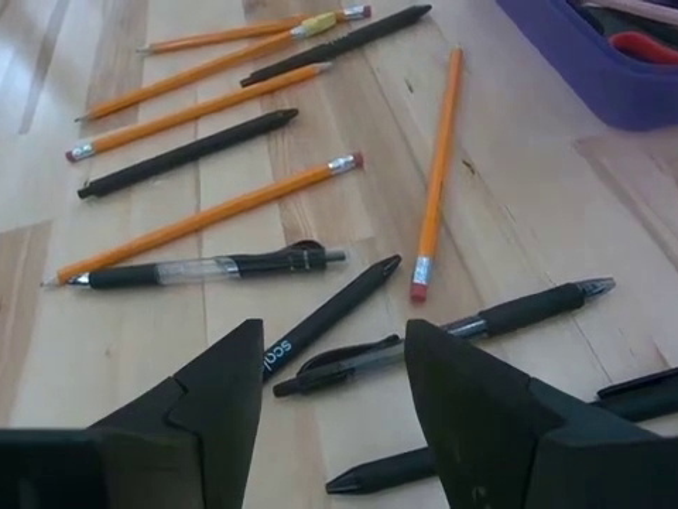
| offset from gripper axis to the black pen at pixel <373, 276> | 2.5 centimetres right, 2.3 centimetres down |
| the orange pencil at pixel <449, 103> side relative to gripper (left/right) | Right |
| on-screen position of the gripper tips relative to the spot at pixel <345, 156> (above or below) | Below |
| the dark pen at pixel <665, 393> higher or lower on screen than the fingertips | Lower |
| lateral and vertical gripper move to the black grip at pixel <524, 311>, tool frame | 8.1 centimetres right, 2.8 centimetres down |
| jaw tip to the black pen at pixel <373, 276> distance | 9.8 centimetres |
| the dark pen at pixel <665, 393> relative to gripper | 11.7 centimetres right, 4.2 centimetres down, 3.4 centimetres forward |
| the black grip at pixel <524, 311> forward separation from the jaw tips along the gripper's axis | 6.6 centimetres |
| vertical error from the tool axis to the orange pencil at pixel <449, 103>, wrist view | 4.6 centimetres up |
